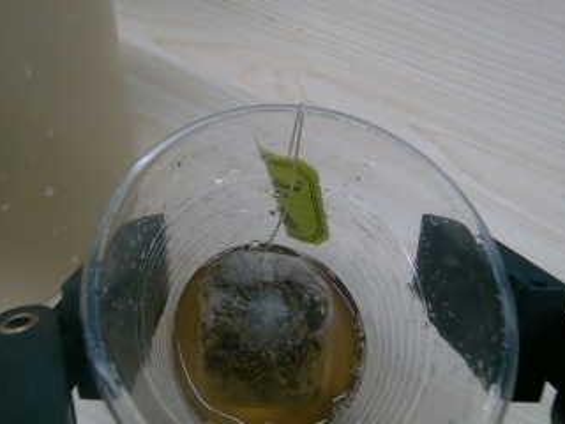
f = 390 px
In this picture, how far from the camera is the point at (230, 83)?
Maybe 21.3 cm.

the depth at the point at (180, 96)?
Maybe 20.3 cm.

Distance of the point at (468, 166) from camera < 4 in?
no

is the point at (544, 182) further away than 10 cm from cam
yes

